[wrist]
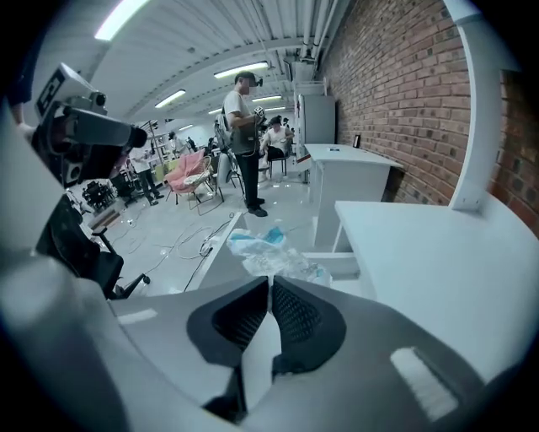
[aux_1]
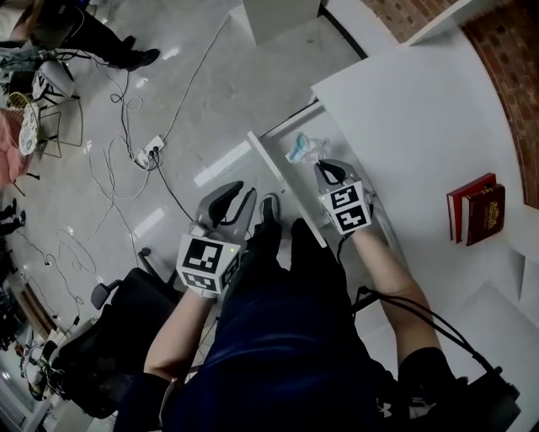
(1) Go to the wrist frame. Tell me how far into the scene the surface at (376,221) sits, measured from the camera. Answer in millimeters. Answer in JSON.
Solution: {"answer_mm": 170}
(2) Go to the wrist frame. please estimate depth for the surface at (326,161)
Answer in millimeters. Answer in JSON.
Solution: {"answer_mm": 683}
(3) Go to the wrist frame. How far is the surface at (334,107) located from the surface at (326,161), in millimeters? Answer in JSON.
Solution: {"answer_mm": 1654}
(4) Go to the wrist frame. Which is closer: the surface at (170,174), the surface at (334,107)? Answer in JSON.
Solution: {"answer": "surface at (334,107)"}
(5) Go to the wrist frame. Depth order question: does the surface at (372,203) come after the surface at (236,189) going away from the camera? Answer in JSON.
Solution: {"answer": false}
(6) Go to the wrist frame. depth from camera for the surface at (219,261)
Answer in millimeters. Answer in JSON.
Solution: {"answer_mm": 187}
